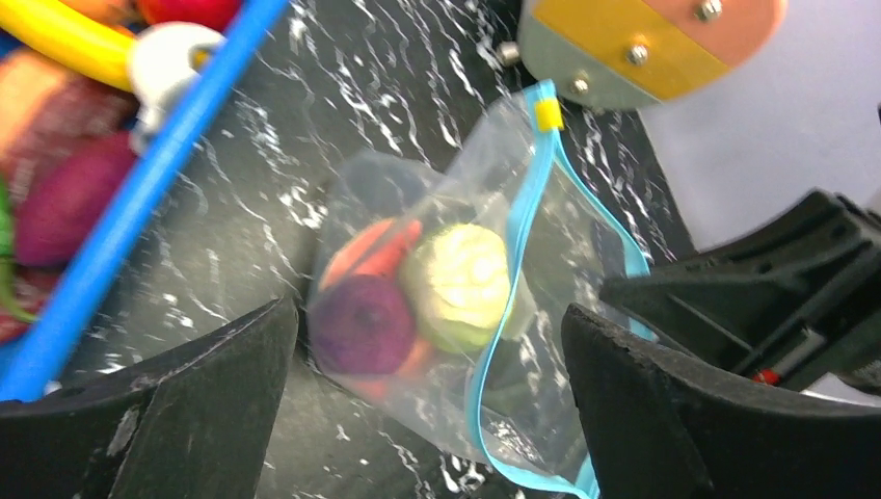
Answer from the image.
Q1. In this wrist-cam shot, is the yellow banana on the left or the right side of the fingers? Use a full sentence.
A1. To reach the yellow banana, the hand has to go left.

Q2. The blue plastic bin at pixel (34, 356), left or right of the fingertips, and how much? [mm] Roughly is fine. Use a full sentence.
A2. The left-right offset of the blue plastic bin at pixel (34, 356) with respect to the end effector is 188mm left.

